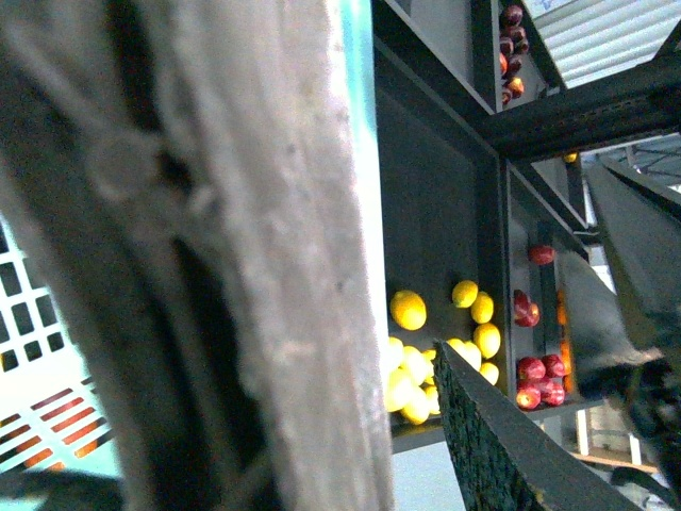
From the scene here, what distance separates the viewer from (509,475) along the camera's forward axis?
6.7 cm

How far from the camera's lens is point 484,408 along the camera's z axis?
0.254ft

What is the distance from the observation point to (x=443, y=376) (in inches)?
3.76

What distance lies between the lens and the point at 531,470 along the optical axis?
64mm

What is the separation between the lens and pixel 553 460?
0.065 meters

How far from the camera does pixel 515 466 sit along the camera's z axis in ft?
0.212

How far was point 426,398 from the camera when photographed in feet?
2.394
